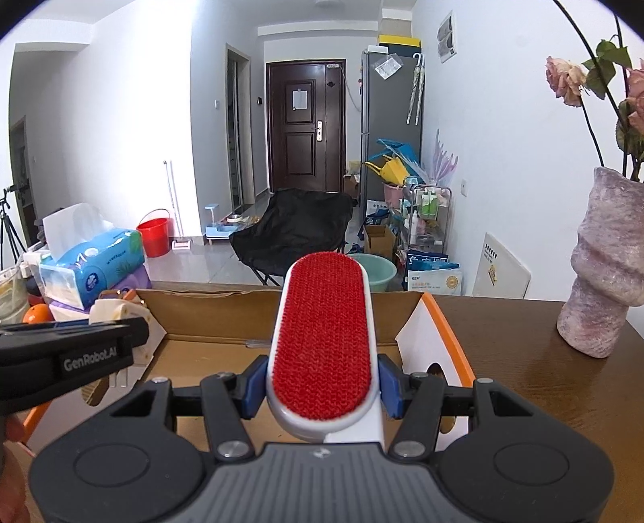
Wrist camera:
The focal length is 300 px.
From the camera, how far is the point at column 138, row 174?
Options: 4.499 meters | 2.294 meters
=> 2.294 meters
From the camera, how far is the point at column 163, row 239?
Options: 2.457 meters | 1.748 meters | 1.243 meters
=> 2.457 meters
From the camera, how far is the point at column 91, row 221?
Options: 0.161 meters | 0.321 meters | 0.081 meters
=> 0.321 meters
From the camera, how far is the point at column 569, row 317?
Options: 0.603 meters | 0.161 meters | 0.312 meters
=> 0.312 meters
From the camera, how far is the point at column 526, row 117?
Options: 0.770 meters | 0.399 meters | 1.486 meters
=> 0.770 meters
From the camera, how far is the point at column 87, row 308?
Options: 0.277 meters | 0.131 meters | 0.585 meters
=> 0.277 meters
